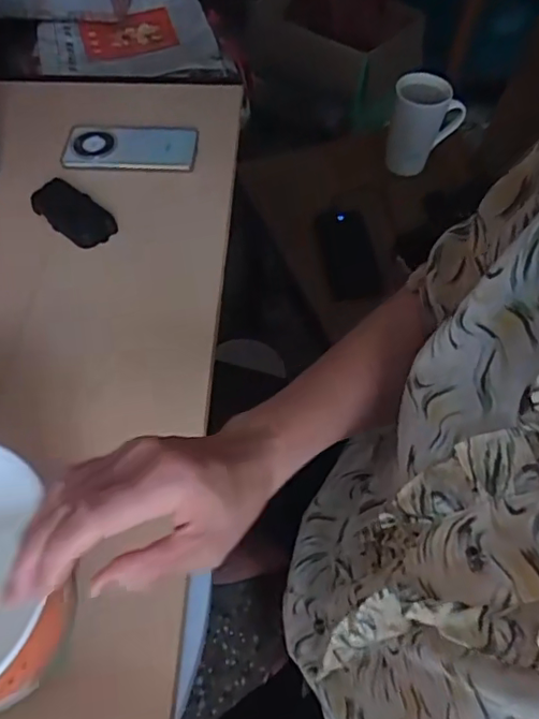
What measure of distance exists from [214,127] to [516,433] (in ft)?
2.124

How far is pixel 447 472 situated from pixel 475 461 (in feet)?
0.090

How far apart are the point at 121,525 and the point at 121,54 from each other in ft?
3.937

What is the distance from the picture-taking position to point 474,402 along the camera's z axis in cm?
31.9

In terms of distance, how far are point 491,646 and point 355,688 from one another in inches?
7.56

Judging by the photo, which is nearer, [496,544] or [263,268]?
[496,544]

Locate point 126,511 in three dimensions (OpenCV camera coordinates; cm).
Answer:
(-7.1, 7.4, 29.8)

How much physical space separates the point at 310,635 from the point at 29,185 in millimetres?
564

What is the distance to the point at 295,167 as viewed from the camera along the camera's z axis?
117.4 cm

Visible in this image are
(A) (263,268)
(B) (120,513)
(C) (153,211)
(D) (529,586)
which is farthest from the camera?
(A) (263,268)

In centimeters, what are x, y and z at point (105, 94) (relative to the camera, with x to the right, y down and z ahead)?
(-22.7, -36.7, 81.7)

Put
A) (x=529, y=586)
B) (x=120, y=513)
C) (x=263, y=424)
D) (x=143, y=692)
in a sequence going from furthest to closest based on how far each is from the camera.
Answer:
(x=143, y=692), (x=263, y=424), (x=120, y=513), (x=529, y=586)

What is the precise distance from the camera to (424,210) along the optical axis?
0.971m

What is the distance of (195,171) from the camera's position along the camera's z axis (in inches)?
29.51

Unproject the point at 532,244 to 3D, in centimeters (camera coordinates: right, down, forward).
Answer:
(12.9, -5.7, 30.2)

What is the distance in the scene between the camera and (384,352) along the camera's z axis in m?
0.441

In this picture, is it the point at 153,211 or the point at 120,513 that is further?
the point at 153,211

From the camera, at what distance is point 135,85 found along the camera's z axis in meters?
0.836

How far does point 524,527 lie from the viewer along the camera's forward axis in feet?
0.892

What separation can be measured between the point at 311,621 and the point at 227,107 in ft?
2.154

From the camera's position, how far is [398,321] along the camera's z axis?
18.09 inches

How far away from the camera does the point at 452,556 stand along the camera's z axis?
308 millimetres
